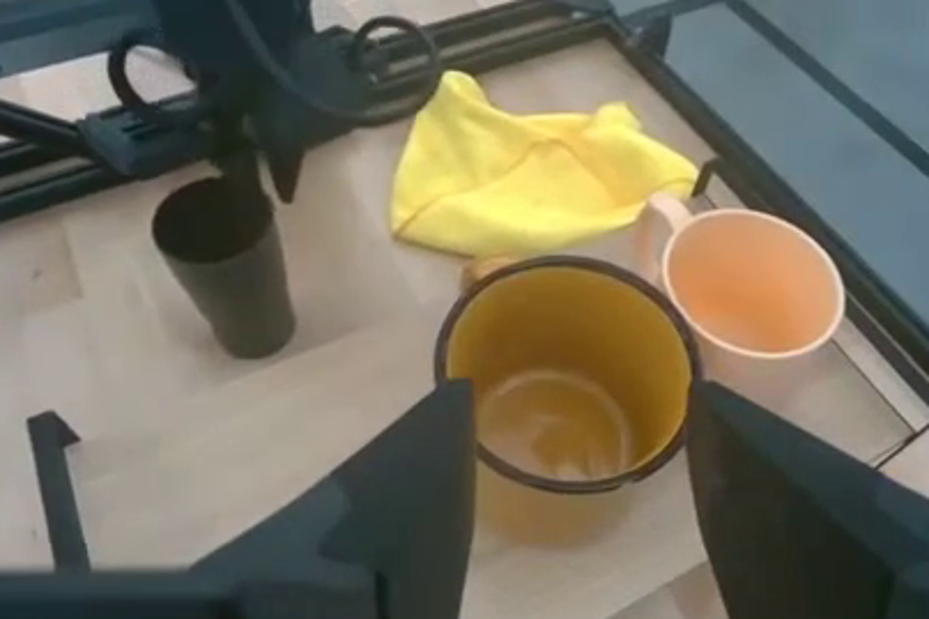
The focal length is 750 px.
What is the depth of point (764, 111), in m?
2.300
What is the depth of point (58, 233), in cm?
64.1
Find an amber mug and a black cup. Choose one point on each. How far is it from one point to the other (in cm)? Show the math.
Amber mug: at (564, 399), depth: about 40.3 cm
Black cup: at (228, 261), depth: about 47.5 cm
Offset across the image: about 22.4 cm
Depth offset = 47.5 - 40.3 = 7.2 cm
Distance = sqrt(offset across the image^2 + depth offset^2) = sqrt(22.4^2 + 7.2^2) = 23.5 cm
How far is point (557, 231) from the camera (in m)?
0.625
